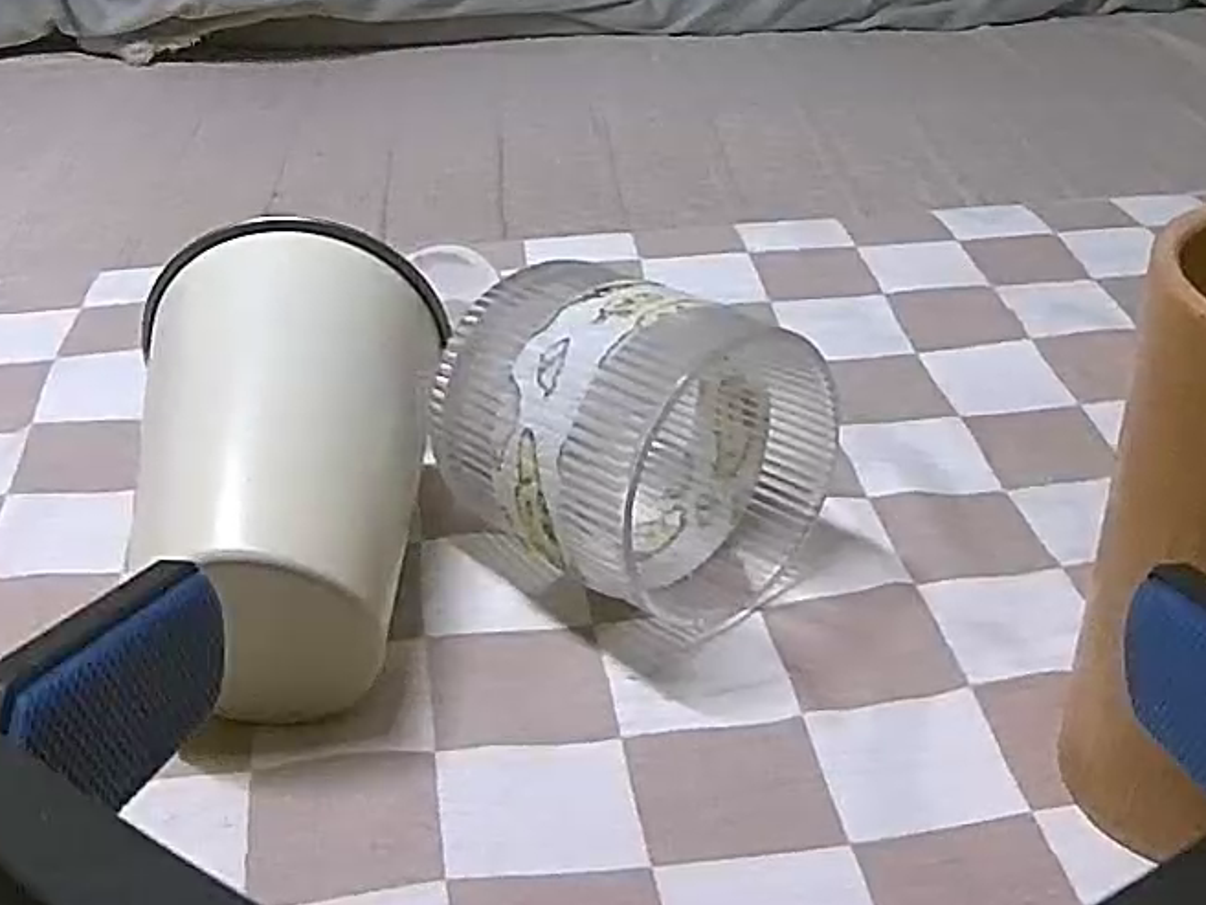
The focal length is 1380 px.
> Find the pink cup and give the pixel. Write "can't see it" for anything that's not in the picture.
can't see it
